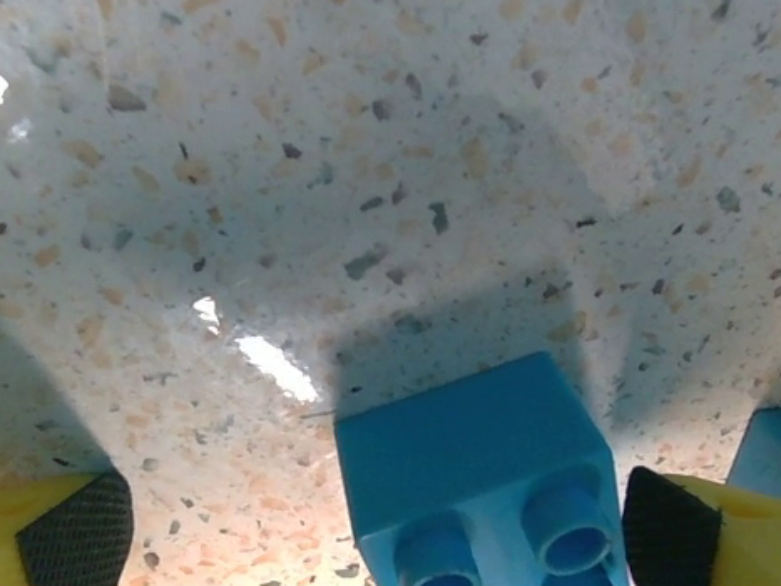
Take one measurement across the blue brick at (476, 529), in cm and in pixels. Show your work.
Physical span ~ 3.2 cm
Edge pixels: (361, 550), (618, 504)
Apparent span = sqrt((618 - 361)**2 + (550 - 504)**2) = 261 px
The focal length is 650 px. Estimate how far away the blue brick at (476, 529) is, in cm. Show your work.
Depth = focal length * physical span / apparent span = 650 * 3.2 / 261 = 8.0 cm
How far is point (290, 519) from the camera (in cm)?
9.9
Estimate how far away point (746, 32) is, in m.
0.07
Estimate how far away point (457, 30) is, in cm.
6.7
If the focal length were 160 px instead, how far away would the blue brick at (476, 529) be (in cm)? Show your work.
Depth = focal length * physical span / apparent span = 160 * 3.2 / 261 = 2.0 cm
